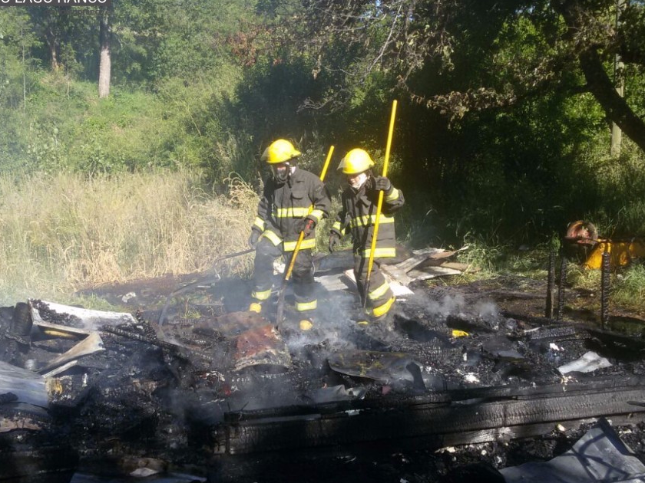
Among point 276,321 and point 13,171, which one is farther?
point 13,171

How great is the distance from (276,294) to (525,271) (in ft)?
12.2

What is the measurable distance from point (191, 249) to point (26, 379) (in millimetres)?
5124

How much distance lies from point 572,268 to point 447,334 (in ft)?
10.5

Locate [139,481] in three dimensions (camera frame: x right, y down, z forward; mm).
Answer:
(-1086, 1423, 4087)

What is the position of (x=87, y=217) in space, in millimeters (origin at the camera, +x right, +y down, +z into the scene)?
(-3551, -365, 10424)

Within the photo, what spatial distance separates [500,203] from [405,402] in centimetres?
739

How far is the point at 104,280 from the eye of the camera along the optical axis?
971 cm

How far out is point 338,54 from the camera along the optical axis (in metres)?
12.2

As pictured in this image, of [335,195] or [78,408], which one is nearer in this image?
[78,408]

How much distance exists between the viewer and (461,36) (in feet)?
33.6

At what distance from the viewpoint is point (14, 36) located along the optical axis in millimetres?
27061

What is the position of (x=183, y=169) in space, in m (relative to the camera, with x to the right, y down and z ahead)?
(-2.75, -1.43, 13.66)

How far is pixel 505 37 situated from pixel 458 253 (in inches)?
129

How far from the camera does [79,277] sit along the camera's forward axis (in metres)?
9.71

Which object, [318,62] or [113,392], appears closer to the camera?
[113,392]

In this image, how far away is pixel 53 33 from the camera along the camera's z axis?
2787 centimetres

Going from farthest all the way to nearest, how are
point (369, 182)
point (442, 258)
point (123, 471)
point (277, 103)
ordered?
point (277, 103)
point (442, 258)
point (369, 182)
point (123, 471)

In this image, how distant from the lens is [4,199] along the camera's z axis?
1123 centimetres

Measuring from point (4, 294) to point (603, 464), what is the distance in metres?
7.35

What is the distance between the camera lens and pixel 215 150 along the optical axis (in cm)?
1520

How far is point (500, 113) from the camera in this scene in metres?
11.9

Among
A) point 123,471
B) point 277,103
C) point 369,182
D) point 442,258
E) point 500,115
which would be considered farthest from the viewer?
point 277,103
